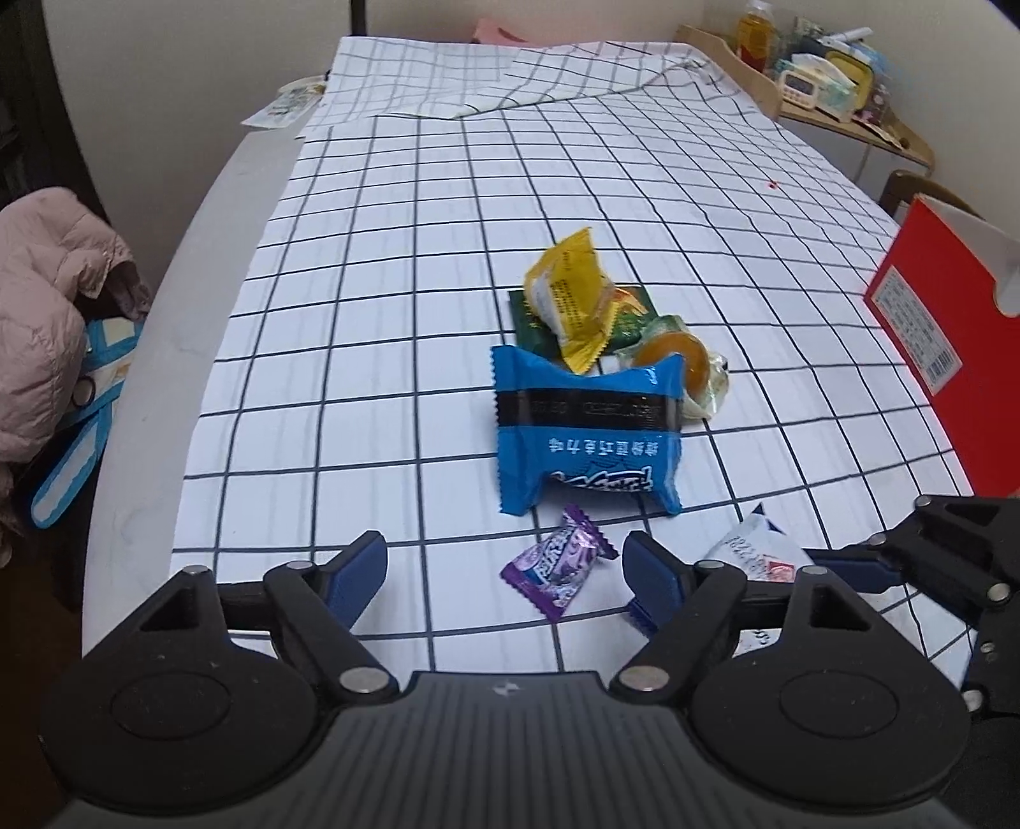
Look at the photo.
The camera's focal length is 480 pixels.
Which would the camera see as farther away: the small purple snack packet located at x=550, y=571 or the yellow packet located at x=568, y=292?
Options: the small purple snack packet | the yellow packet
-> the yellow packet
Say the depth of the blue packet located at x=607, y=433.
Options: 177 mm | 333 mm | 94 mm
-> 177 mm
Check the length of the yellow packet located at x=568, y=292.
Options: 57 mm | 34 mm
-> 57 mm
Distance between the small purple snack packet located at x=550, y=571 and the blue packet located at x=607, y=433 please
Options: 57 mm | 116 mm
-> 57 mm
